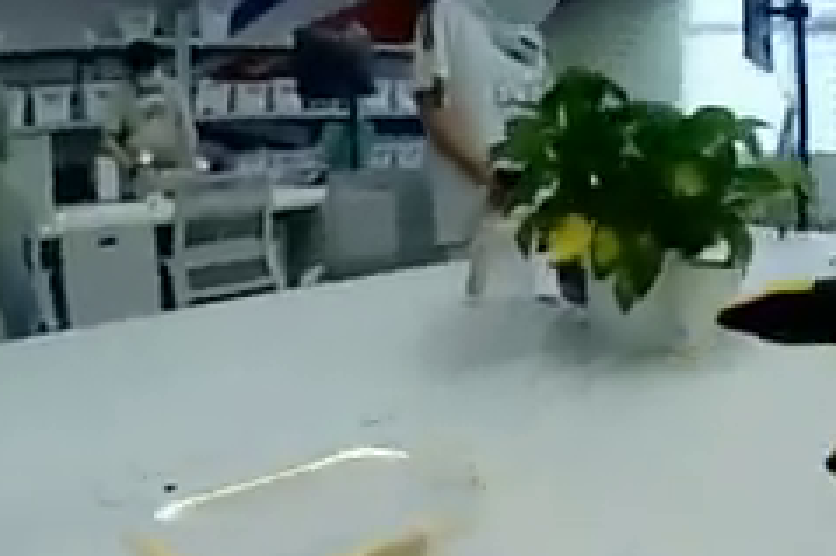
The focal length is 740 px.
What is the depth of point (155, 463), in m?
0.572
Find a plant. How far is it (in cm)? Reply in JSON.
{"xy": [624, 183], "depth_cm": 79.0}
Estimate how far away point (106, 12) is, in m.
4.964
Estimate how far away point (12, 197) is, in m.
2.239
